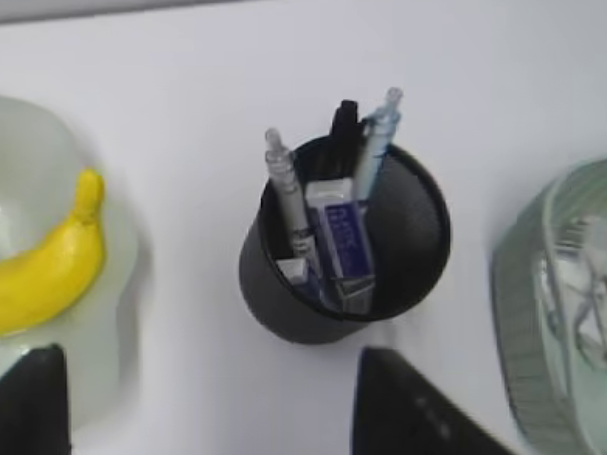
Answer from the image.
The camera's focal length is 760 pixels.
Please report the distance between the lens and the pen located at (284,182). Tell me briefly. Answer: 13.0 inches.
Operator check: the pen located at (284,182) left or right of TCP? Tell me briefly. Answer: Right, I think.
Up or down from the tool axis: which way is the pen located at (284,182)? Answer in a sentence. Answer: You'd move down.
